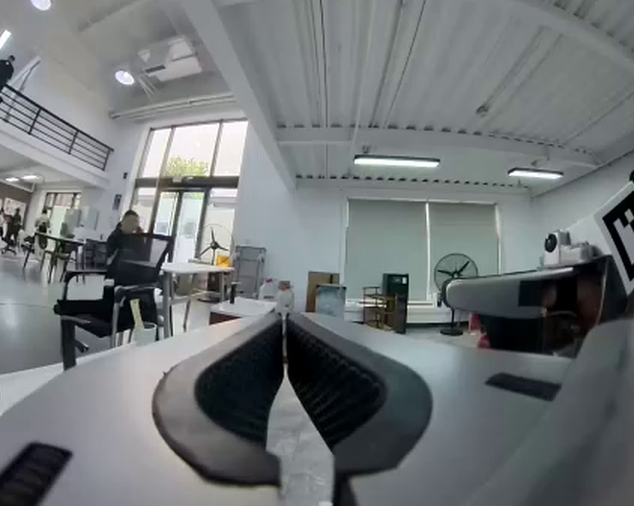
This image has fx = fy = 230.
[request] Depth estimate for the point at (214, 287), please. Round it.
[reply] Roughly 4.3 m.
[request] Estimate how far from the lens the point at (440, 313) is. Round it.
[reply] The depth is 4.4 m.
[request] Of the two, the point at (419, 74) and the point at (424, 207), which is closest to the camera?
[reply] The point at (419, 74) is nearer the lens.
[request] What depth does the camera see the point at (247, 156) at? Round it.
[reply] Roughly 4.6 m from the viewpoint.
[request] The point at (293, 122) — depth? Round it.
[reply] 2.5 m from the camera.
